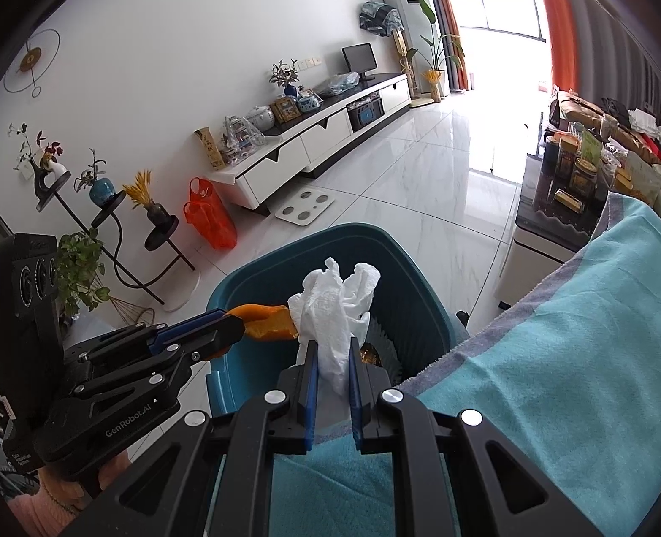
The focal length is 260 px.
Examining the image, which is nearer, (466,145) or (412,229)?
(412,229)

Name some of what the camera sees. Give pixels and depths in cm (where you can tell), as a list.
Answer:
- white tissue (335, 300): 12.7 cm
- blue blanket (560, 372)

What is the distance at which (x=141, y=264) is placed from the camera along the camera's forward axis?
1191mm

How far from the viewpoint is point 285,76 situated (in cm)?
138.0

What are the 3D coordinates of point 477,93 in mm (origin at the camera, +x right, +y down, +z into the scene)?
(1735, -2139, 2217)

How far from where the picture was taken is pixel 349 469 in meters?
0.085

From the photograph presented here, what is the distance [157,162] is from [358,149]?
1.317 m

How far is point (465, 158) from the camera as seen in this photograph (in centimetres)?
138.1

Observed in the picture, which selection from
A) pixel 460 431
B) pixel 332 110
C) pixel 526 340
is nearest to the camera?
pixel 460 431

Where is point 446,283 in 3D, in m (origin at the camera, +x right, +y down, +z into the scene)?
(0.420, 0.050, 0.878)

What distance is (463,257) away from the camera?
92.9 cm

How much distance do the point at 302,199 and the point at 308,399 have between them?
145.0 cm

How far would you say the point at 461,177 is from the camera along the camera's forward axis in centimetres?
126.2

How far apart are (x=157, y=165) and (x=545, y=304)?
156.4 cm

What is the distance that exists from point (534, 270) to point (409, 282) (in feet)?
1.866

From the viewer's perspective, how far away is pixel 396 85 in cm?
181.5

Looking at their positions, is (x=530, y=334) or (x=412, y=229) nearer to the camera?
(x=530, y=334)

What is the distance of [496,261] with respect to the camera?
87.1cm
